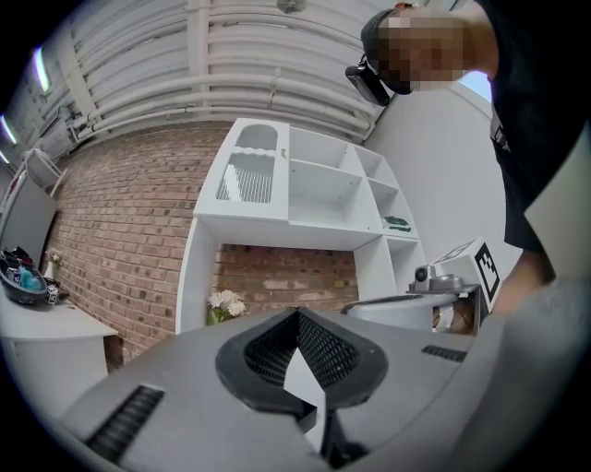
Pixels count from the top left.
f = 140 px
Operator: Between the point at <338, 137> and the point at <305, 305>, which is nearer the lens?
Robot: the point at <305, 305>
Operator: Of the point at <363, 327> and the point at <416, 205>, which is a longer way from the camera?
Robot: the point at <416, 205>
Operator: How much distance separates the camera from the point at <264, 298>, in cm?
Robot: 63.9 centimeters
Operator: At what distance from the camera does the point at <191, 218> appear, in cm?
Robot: 68.6 centimeters
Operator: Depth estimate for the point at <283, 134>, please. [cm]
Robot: 64.1 centimeters
